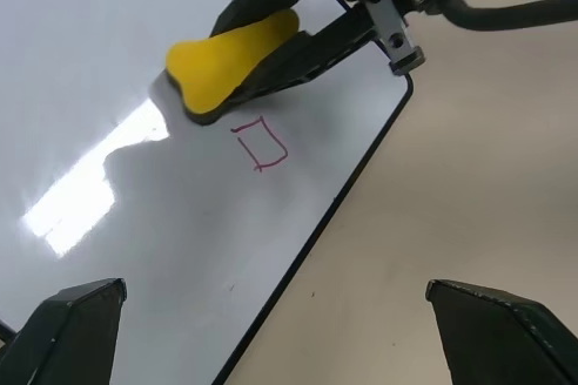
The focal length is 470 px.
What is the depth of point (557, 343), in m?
0.068
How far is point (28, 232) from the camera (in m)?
0.174
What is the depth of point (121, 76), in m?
0.210
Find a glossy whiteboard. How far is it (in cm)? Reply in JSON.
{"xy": [41, 112], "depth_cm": 18.9}
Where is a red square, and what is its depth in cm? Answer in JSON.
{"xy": [261, 143], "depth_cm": 23.2}
